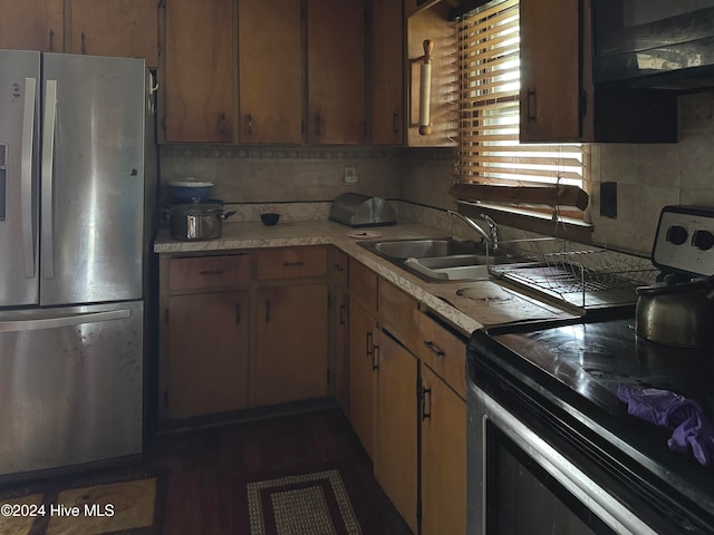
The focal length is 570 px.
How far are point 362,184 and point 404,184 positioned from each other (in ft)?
0.87

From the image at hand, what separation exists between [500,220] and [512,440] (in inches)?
59.4

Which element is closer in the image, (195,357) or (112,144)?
(112,144)

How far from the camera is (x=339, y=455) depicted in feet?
8.18

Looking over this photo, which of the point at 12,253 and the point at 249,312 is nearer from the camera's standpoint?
the point at 12,253

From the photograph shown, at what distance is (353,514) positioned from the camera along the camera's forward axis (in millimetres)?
2074

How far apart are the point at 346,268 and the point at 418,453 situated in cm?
107

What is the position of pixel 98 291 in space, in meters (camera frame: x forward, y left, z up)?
(2.34, 1.07, -0.10)

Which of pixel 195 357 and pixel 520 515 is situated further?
pixel 195 357

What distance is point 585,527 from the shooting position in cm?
86

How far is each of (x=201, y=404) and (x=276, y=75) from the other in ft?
5.74

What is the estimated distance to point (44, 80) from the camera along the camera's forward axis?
220 centimetres

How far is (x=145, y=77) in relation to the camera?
92.8 inches

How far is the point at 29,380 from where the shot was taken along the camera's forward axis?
7.51ft

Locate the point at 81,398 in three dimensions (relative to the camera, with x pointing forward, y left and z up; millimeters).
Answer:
(2361, 1146, -546)

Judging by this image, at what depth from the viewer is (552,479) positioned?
943 mm

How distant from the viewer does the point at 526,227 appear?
2.26m

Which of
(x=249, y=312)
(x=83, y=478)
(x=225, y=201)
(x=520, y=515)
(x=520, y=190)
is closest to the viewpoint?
(x=520, y=515)

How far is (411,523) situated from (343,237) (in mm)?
1362

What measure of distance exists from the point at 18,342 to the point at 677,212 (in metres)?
2.36

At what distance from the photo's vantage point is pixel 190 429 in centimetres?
276

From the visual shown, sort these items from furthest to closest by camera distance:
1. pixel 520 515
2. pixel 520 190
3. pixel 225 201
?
pixel 225 201 > pixel 520 190 > pixel 520 515

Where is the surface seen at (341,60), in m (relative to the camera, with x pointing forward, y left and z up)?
(3.14, 0.08, 1.15)
